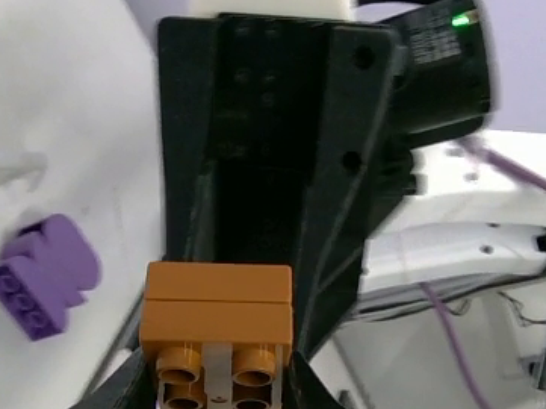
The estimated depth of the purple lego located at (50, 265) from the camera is 41 cm.
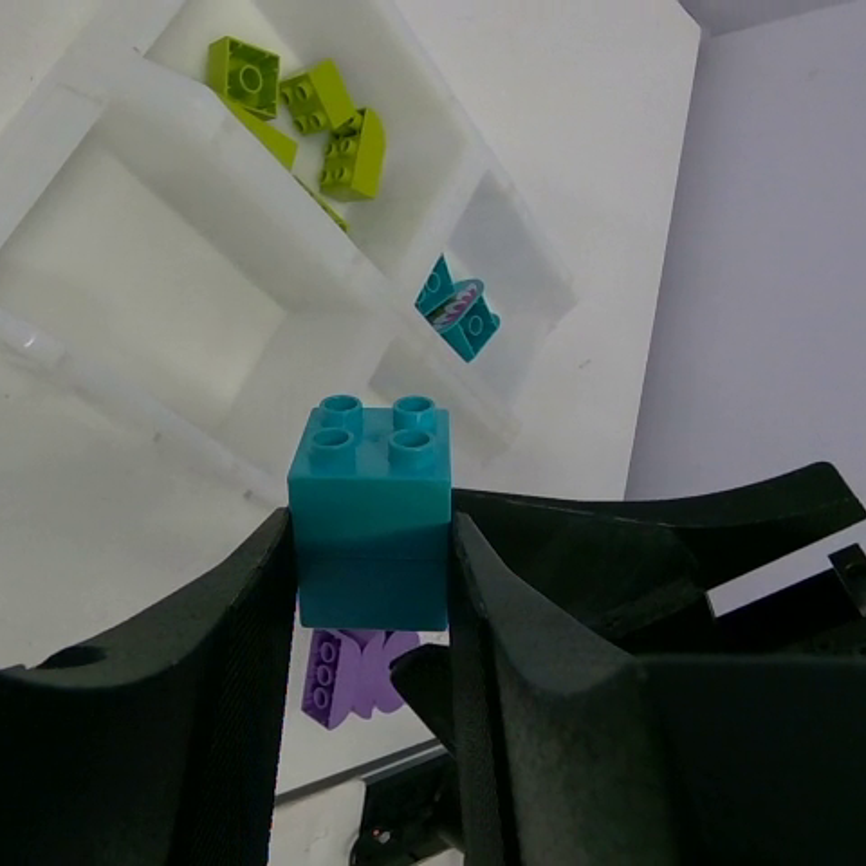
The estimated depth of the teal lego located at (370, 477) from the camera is 13 cm.
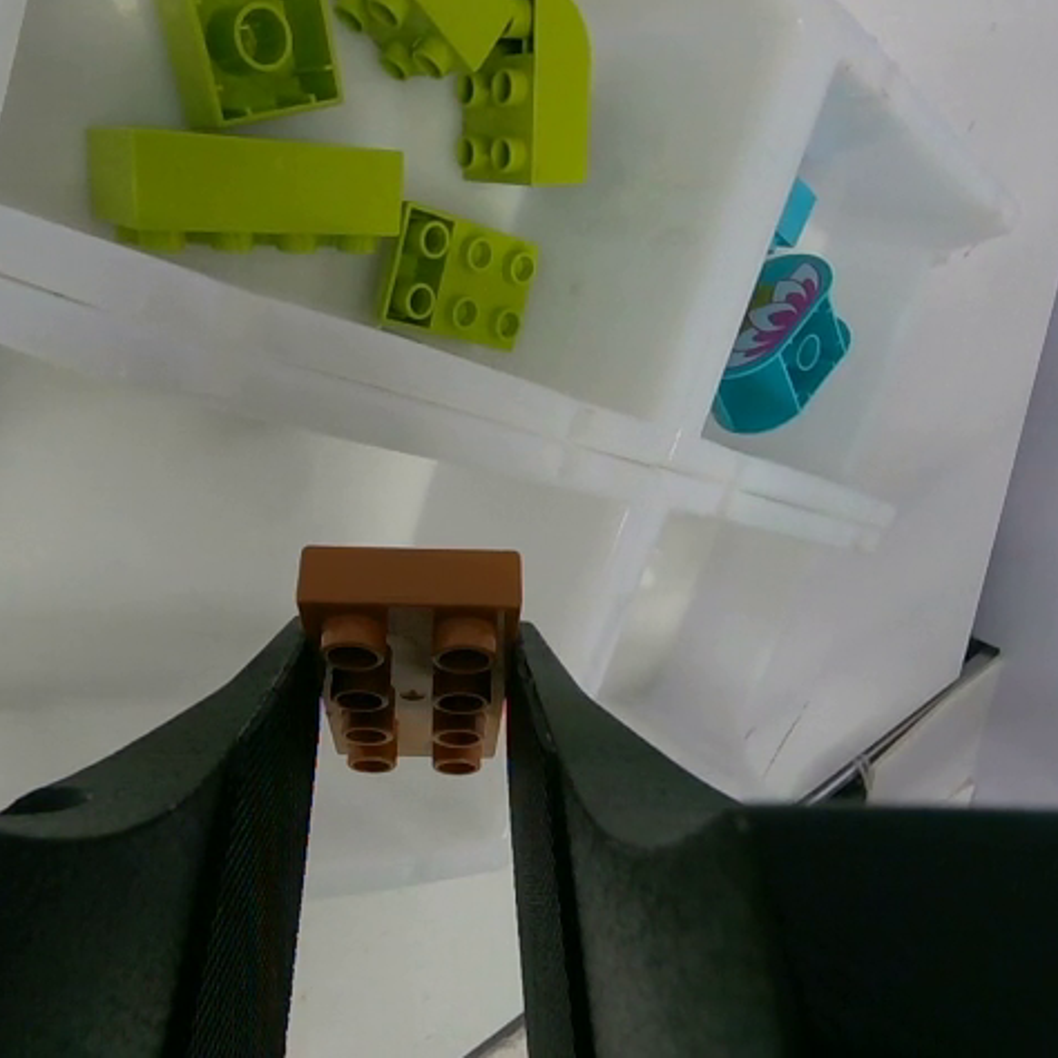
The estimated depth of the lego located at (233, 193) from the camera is 18 cm.
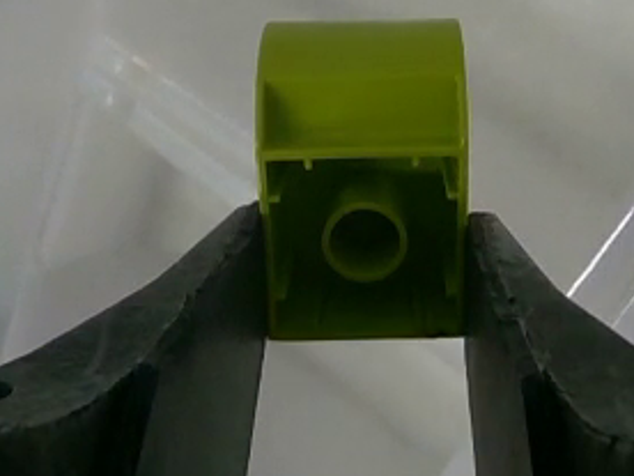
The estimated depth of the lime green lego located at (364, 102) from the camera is 14 cm.
